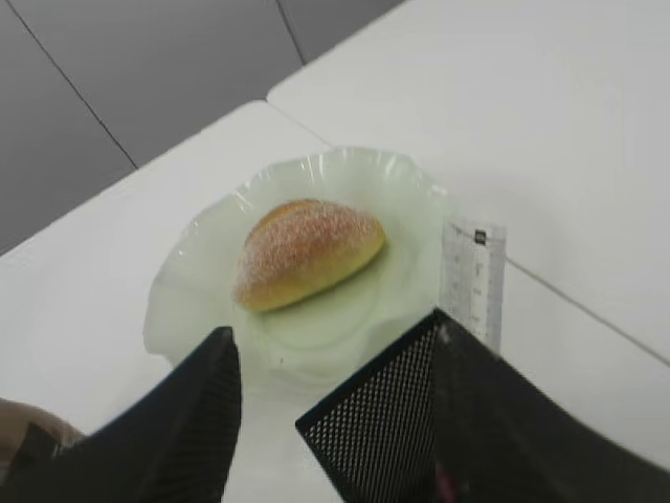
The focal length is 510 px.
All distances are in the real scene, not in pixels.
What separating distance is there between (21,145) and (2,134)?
1.34 inches

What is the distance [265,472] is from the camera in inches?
11.87

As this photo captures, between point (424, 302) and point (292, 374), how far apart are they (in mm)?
100

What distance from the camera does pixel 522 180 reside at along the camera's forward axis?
39.4 centimetres

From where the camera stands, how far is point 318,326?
365 millimetres

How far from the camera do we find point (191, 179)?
1.937ft

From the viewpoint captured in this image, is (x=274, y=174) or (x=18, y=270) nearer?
(x=274, y=174)

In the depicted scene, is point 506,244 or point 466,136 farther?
point 466,136

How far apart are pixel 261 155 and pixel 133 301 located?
20.6 cm

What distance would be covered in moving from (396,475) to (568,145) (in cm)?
29.1

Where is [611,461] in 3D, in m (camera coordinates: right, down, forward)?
(0.036, 0.030, 0.067)

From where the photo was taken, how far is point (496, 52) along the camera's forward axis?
0.55 meters

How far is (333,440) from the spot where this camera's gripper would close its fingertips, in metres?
0.10

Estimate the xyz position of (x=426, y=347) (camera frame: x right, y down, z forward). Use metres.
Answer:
(0.036, 0.047, 0.207)

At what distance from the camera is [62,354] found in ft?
1.48

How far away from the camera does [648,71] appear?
1.421ft

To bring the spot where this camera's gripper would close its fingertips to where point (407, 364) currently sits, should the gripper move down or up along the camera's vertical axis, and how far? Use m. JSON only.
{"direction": "down", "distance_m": 0.027}

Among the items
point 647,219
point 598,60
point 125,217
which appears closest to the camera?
point 647,219

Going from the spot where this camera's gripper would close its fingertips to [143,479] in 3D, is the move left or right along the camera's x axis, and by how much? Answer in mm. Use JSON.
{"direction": "left", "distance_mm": 23}

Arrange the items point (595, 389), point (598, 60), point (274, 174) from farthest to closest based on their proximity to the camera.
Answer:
point (598, 60) → point (274, 174) → point (595, 389)

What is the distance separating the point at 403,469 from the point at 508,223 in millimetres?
199

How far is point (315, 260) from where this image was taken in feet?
1.12

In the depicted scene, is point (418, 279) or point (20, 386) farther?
point (20, 386)

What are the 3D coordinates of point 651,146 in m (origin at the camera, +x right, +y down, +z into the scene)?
(0.225, -0.061, 0.371)

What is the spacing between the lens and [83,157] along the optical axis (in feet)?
3.35

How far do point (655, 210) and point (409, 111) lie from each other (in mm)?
258

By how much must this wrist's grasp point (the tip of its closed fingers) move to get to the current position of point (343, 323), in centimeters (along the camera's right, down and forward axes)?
(0.6, 3.9, 23.9)
